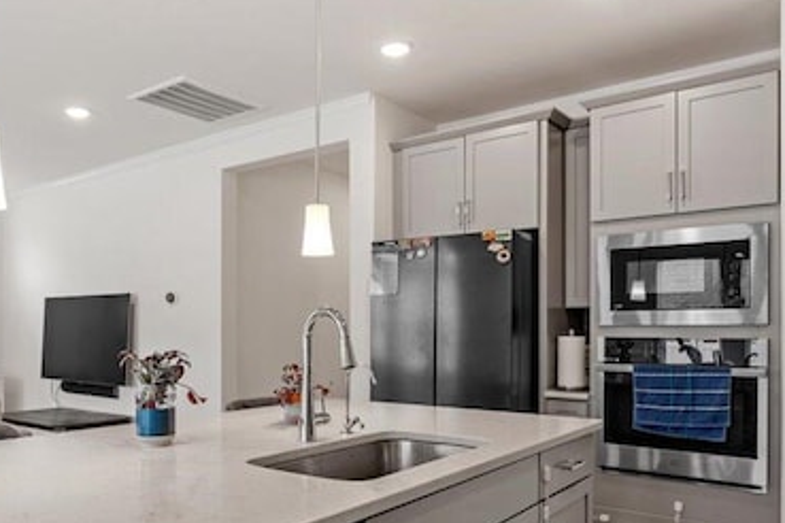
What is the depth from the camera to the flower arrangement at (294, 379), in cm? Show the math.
Edges: (273, 391), (331, 391)
Physical size across the view ≈ 20.4 cm
Apparent size = 331 - 273 = 58 px
Focal length ≈ 680 px
Distance from the camera = focal length · physical size / apparent size = 680 · 20.4 / 58 = 239.2 cm
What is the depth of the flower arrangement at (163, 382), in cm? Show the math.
Edges: (121, 353), (205, 402)
Physical size across the view ≈ 27.1 cm
Apparent size = √((205 - 121)² + (402 - 353)²) = 97 px
Distance from the camera = focal length · physical size / apparent size = 680 · 27.1 / 97 = 190.0 cm
